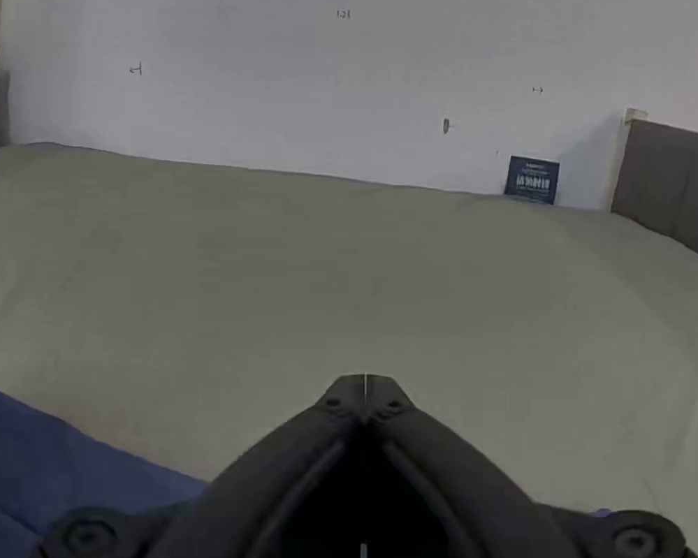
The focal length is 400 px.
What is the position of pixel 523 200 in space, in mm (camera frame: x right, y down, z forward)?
(522, -223, 1093)

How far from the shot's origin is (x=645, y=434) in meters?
0.313

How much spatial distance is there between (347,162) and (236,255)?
25.68 inches

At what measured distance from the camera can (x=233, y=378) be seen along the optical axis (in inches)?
14.04

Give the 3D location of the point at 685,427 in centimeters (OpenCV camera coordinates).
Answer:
(34.9, 18.0, 30.7)

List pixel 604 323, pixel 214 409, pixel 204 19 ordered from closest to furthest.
1. pixel 214 409
2. pixel 604 323
3. pixel 204 19

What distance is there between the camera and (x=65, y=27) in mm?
929

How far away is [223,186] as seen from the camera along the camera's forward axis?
89.4cm

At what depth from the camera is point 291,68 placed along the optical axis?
1003 millimetres

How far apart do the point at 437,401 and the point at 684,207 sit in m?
0.861

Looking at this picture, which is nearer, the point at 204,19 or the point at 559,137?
the point at 204,19

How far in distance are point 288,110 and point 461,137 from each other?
1.689 ft

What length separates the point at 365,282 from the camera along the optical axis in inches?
21.59

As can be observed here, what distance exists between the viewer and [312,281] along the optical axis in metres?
0.533

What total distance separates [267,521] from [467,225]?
0.815 meters

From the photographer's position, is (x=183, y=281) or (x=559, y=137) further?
(x=559, y=137)

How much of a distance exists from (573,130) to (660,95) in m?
0.396

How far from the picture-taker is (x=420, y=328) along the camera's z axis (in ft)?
1.521

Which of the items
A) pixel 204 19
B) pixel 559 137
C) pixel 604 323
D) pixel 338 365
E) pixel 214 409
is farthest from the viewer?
pixel 559 137

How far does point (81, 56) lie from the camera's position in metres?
0.979

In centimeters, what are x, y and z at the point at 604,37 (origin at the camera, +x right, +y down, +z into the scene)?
(80.5, -72.4, 90.4)

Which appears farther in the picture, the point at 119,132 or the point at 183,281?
the point at 119,132

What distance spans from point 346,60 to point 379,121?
20.0 cm
